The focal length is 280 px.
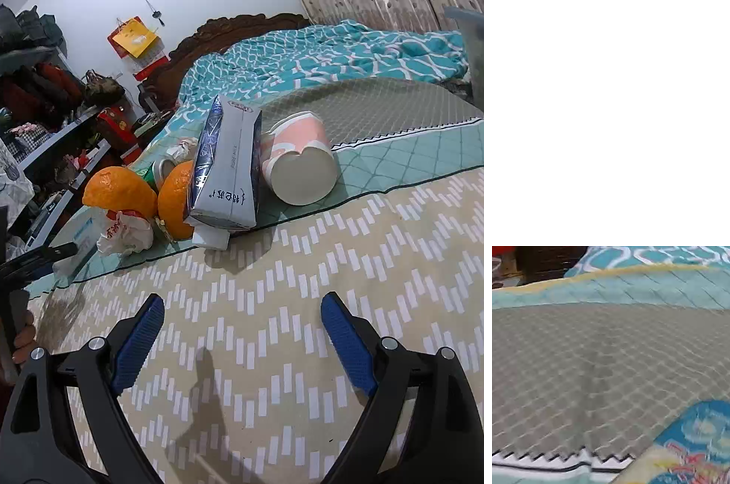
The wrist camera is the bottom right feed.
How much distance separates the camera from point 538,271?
5.511 feet

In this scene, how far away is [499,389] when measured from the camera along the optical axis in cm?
21.5

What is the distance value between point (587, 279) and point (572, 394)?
0.838ft

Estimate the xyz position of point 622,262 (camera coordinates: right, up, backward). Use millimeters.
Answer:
(13, 178, -462)

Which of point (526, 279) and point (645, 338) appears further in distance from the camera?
point (526, 279)

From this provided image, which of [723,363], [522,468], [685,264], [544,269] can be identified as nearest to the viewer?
[522,468]

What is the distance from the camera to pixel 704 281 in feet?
1.224

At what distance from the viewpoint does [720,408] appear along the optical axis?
0.459ft

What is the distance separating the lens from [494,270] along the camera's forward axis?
1.623 meters

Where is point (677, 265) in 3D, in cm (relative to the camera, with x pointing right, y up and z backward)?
(9.1, 15.5, -40.1)

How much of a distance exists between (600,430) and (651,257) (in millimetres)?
397

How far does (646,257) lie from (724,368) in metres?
0.329

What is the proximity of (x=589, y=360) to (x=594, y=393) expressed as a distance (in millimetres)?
43

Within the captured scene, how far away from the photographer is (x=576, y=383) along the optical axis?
8.40 inches

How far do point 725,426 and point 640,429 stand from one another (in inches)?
2.37

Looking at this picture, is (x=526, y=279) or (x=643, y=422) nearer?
(x=643, y=422)

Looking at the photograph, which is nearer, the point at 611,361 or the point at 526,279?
the point at 611,361

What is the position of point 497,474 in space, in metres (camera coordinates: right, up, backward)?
(-0.071, -0.060, -0.151)

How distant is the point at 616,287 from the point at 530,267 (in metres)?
1.492

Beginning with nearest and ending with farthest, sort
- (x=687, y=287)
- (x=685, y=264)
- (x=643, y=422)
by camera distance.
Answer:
(x=643, y=422)
(x=687, y=287)
(x=685, y=264)

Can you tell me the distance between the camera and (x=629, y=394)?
20.1 centimetres

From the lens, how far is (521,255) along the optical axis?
1.635 meters

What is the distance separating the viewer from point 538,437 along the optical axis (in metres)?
0.173
